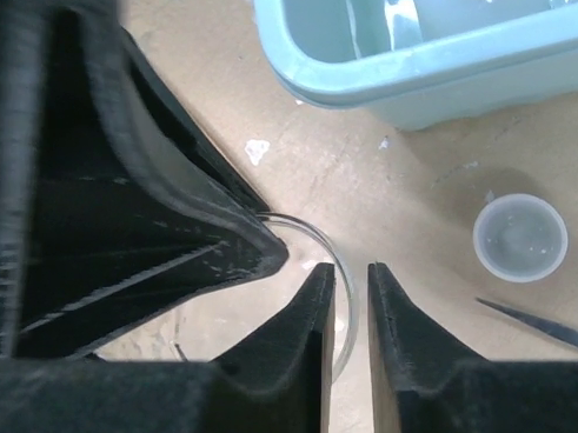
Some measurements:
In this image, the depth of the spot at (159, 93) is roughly 0.12 meters.
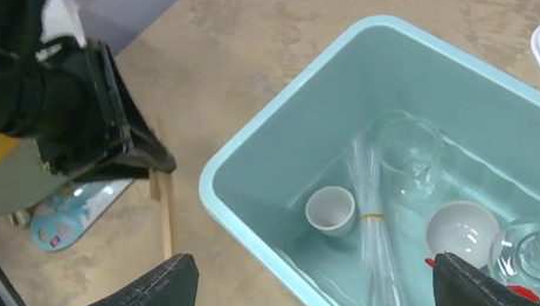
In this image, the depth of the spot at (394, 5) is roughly 0.62 meters.
